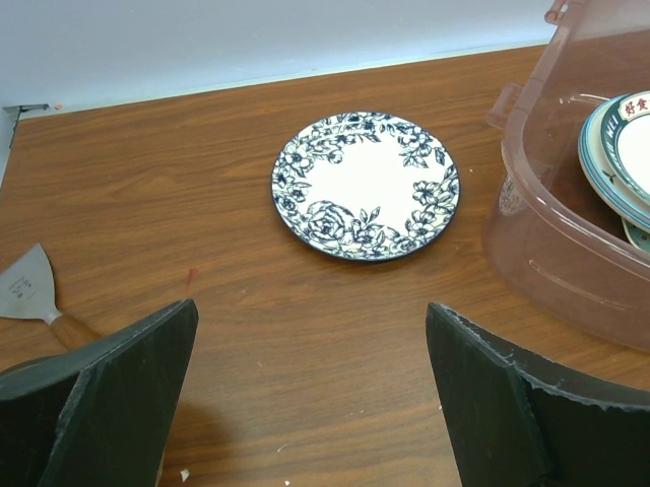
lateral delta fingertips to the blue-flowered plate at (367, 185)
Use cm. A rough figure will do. right by 5 cm
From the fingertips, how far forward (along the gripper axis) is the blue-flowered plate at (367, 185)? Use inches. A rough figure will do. ~11 in
